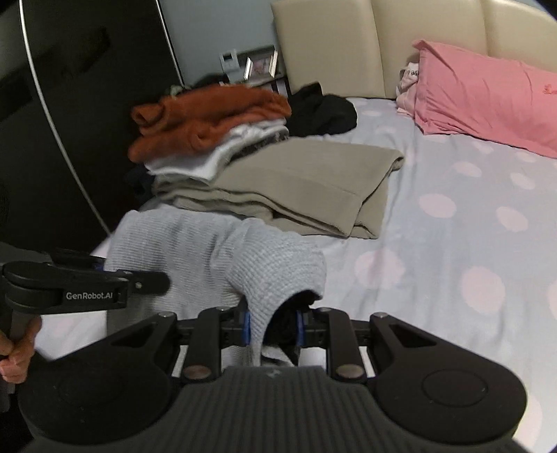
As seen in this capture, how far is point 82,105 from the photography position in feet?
3.20

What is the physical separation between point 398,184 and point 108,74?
153.3cm

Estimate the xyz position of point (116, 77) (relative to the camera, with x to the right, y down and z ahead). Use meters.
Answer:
(-0.903, -0.897, 1.080)

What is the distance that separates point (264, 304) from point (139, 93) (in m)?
1.64

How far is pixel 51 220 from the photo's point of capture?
99.6 centimetres

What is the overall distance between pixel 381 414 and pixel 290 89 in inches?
51.56

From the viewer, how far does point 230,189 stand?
0.43 m

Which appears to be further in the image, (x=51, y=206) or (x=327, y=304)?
(x=51, y=206)

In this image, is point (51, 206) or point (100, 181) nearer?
point (51, 206)

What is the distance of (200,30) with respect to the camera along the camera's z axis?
115.4cm

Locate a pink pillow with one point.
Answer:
(487, 101)

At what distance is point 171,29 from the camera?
47.73 inches

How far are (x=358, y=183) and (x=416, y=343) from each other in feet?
1.18

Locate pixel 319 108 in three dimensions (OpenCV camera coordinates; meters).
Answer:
(0.131, -0.373, 0.697)

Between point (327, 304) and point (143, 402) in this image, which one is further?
point (327, 304)

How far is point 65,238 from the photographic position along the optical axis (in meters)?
1.08

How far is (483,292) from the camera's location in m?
0.24

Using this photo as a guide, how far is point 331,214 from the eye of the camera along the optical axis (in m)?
0.37
